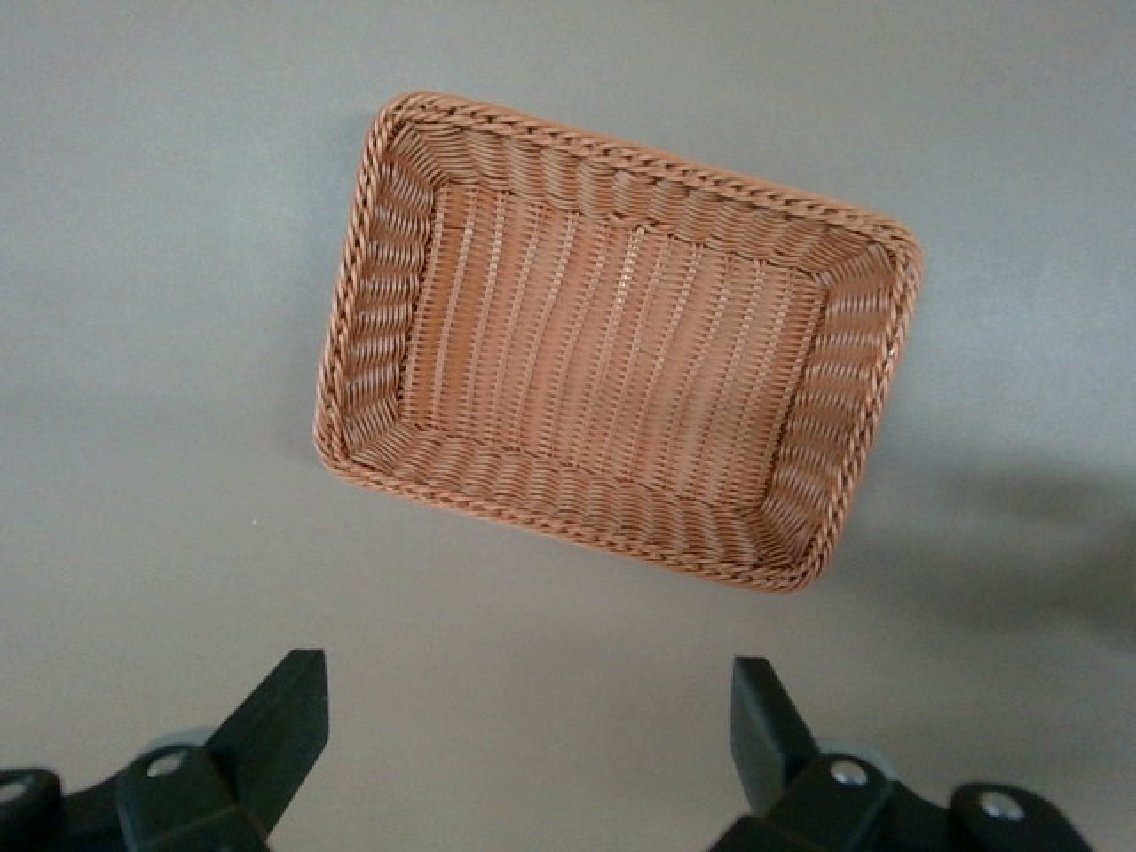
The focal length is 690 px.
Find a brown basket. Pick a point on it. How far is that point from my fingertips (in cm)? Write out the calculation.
Where the fingertips would meet: pixel (530, 693), depth ≈ 16.4 cm
Brown basket: pixel (609, 345), depth ≈ 48.2 cm
Forward = object depth - fingertip depth = 48.2 - 16.4 = 31.8 cm
Right of the fingertips ≈ 3.6 cm
Down from the fingertips ≈ -12.4 cm
Straight-line distance = sqrt(forward^2 + right^2 + down^2) = sqrt(31.8^2 + 3.6^2 + (-12.4)^2) = 34.3 cm
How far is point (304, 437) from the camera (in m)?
0.50
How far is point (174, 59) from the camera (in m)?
0.46
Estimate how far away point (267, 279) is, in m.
0.48
